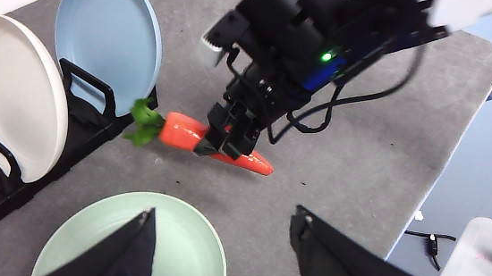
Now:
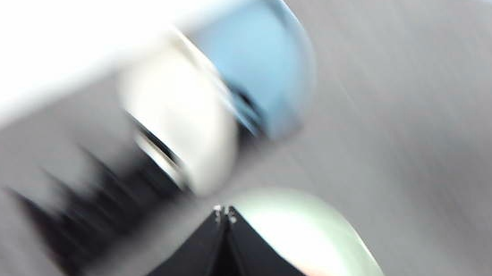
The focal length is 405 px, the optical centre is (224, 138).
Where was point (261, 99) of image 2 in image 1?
[106, 71]
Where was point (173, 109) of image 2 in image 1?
out of view
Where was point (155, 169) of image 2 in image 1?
out of view
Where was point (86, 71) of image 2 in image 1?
out of view
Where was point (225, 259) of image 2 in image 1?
on the gripper
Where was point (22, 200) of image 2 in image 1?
out of view
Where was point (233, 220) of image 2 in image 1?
on the gripper
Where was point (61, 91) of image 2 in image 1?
out of view
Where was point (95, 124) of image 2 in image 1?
out of view
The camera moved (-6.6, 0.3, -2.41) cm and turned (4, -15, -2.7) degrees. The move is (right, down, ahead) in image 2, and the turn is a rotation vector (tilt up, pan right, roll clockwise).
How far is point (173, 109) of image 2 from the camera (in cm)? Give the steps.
Same point in image 1: out of view, so can't triangulate
Depth ≈ 60.1 cm
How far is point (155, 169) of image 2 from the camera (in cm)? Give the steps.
Same point in image 1: out of view, so can't triangulate
Depth ≈ 61.0 cm
